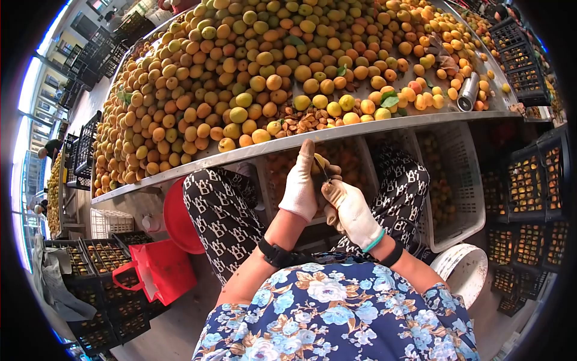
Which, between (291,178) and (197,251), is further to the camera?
(197,251)

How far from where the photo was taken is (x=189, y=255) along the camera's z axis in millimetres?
778

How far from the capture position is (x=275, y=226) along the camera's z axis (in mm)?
305

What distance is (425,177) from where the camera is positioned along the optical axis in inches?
14.93

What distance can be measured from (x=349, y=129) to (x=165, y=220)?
0.724 meters

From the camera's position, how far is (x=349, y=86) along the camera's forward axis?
0.448 m

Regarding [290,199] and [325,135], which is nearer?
[290,199]

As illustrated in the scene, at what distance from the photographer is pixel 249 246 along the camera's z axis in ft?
1.240

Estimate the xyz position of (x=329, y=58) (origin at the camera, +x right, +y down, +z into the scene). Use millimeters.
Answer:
(107, -336, 437)

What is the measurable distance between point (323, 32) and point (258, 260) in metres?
0.598

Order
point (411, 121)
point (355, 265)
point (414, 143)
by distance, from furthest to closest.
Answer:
point (414, 143) > point (411, 121) > point (355, 265)

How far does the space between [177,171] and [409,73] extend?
75.7 cm

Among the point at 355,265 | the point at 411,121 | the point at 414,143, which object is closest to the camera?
the point at 355,265

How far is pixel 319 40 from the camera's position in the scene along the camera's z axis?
0.438m

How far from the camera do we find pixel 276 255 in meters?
0.293

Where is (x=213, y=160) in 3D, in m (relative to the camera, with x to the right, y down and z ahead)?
(-0.184, -0.039, 0.407)

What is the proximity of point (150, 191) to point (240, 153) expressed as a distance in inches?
35.65

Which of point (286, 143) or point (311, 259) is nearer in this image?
point (311, 259)

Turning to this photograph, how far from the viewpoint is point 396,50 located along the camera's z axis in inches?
18.51

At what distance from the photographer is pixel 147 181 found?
16.72 inches

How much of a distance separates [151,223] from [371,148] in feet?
3.267

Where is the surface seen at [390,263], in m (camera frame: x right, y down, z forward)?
(0.170, 0.149, 0.262)

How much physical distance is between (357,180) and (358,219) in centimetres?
36.6
